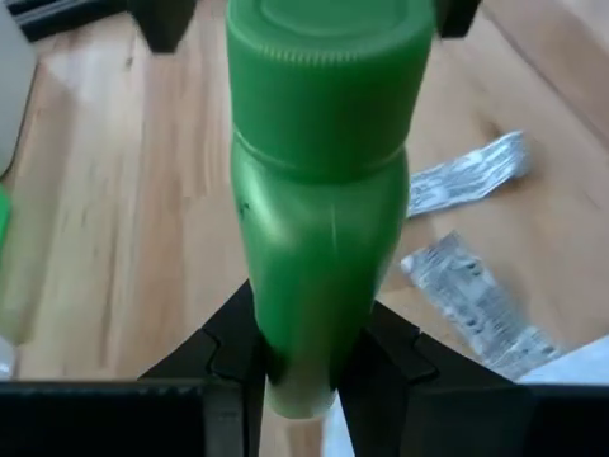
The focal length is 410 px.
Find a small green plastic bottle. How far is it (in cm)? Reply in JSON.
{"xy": [327, 56], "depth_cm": 3.6}
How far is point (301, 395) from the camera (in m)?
0.09
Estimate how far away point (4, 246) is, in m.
0.27
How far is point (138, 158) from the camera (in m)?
0.29
